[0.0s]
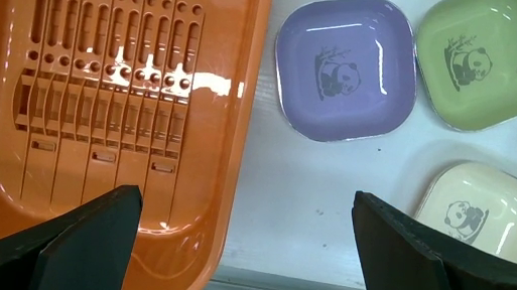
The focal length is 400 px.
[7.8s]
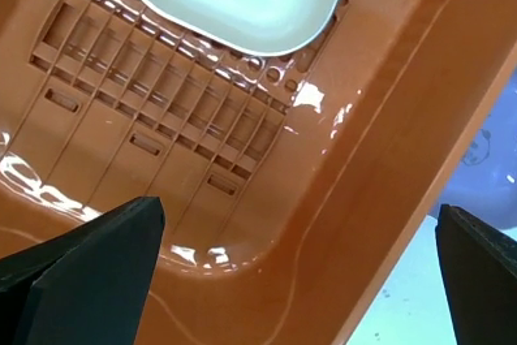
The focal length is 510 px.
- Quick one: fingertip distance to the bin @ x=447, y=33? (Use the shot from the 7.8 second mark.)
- The bin @ x=447, y=33 is located 229 mm from the end effector's fingertips.
